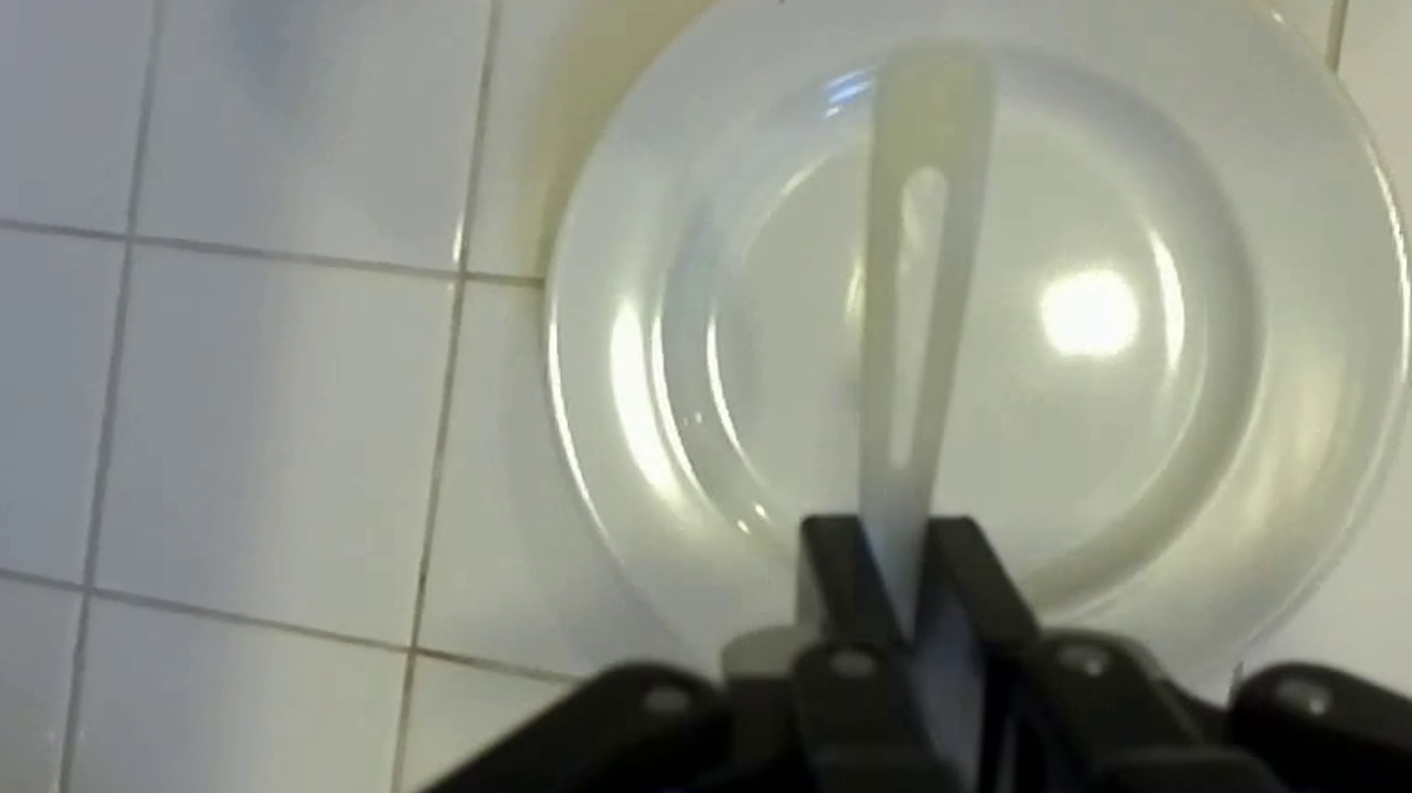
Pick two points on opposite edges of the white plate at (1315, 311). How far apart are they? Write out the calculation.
Actual size ≈ 21.6 cm
Edges: (547, 261), (1408, 324)
Apparent size = √((1408 − 547)² + (324 − 261)²) = 863 px
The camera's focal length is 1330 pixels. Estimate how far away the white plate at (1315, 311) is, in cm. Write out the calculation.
Depth = focal length × actual size / apparent size = 1330 × 21.6 / 863 = 33.3 cm
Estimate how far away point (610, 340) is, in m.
0.359
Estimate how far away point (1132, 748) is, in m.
0.108
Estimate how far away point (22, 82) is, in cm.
42.5
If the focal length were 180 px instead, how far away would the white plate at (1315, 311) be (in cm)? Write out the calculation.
Depth = focal length × actual size / apparent size = 180 × 21.6 / 863 = 4.5 cm
